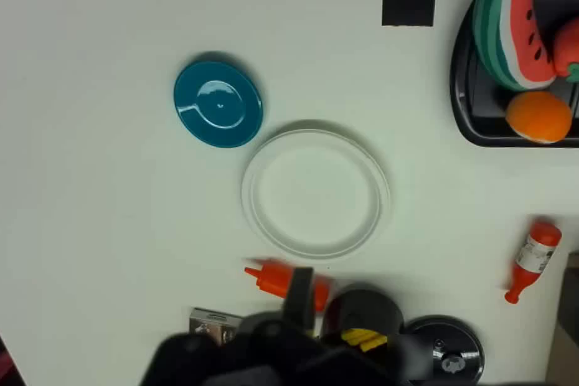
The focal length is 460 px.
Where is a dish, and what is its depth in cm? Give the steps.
Pixel: (218, 103)
Opposite edges: (174, 103), (262, 103)
Span in pixels = 262 - 174 = 88 px
Real span ≈ 9.9 cm
Depth = focal length · real span / span in pixels = 460 · 9.9 / 88 = 51.8 cm
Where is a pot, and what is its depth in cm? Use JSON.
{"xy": [363, 310], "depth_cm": 57.0}
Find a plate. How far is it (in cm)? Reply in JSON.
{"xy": [316, 193], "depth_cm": 55.1}
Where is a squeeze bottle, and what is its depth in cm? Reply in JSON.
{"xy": [277, 278], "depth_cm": 59.1}
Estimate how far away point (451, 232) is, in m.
0.56
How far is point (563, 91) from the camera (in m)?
0.47
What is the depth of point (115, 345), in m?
0.72
